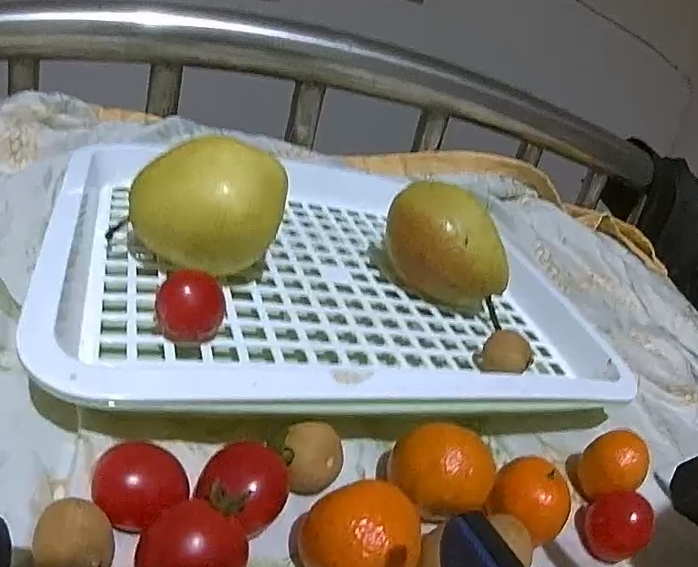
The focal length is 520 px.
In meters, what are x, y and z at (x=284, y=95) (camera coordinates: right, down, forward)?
(-0.167, -0.559, 1.465)

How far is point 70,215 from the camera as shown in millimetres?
230

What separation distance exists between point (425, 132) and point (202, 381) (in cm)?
46.0

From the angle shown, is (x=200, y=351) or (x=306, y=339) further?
(x=306, y=339)

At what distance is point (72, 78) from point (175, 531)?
4.970ft

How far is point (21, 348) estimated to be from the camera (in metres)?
0.15

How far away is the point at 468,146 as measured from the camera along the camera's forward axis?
171.7cm

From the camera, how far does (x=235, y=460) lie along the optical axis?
150mm

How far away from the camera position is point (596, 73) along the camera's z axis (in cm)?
171.4

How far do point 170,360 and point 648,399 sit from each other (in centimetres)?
32.4

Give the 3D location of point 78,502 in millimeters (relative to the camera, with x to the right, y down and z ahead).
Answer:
(-73, 59, 118)

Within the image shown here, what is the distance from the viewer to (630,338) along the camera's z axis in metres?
0.40

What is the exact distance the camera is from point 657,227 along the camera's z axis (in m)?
0.69

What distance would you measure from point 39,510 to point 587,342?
306 millimetres

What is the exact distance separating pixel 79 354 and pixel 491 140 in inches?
68.83

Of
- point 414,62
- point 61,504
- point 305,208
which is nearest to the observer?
point 61,504

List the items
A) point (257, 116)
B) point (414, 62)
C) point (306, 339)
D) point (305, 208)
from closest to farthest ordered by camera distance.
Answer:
point (306, 339) → point (305, 208) → point (414, 62) → point (257, 116)

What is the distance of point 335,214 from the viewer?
388 mm

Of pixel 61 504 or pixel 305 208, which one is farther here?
pixel 305 208

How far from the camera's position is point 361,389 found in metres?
0.18

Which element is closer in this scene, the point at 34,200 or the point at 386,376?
the point at 386,376

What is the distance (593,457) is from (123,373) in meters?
0.21

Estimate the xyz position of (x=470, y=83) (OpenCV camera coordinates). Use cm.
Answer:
(14.0, -21.7, 52.6)
